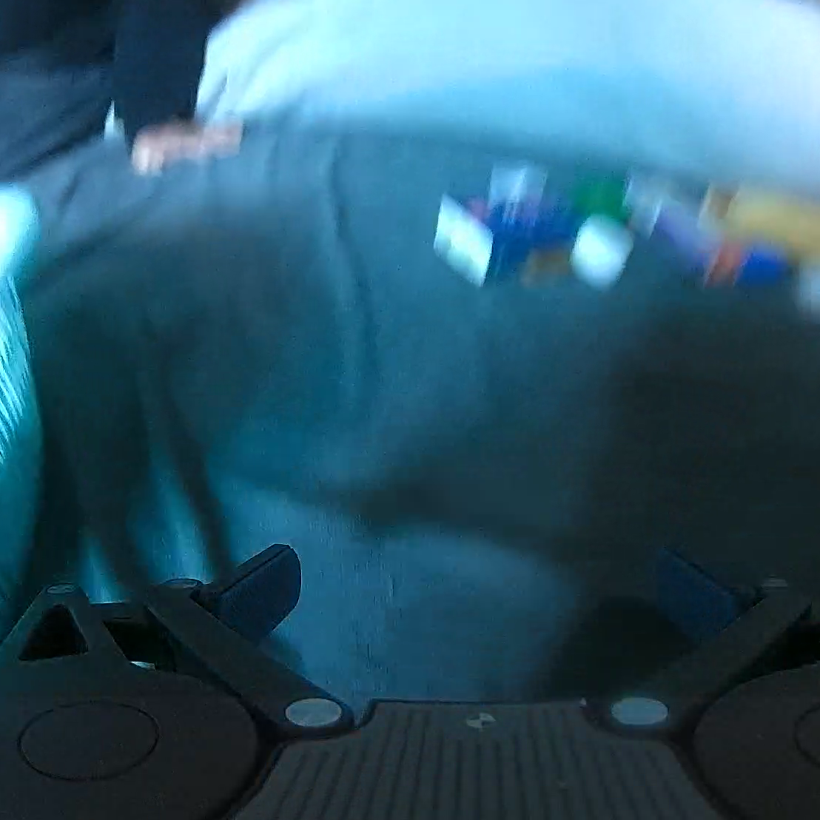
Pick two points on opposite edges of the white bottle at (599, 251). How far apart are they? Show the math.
Real size: about 3.0 cm
Opposite edges: (575, 242), (625, 262)
Apparent size = sqrt((625 - 575)^2 + (262 - 242)^2) = 54 px
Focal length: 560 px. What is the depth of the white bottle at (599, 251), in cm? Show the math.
Distance = focal length * real size / apparent size = 560 * 3.0 / 54 = 31.1 cm
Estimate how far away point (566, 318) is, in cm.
26.1
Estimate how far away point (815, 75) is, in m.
0.315
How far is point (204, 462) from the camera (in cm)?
20.5
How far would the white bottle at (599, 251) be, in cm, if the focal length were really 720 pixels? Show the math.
Distance = focal length * real size / apparent size = 720 * 3.0 / 54 = 40.0 cm
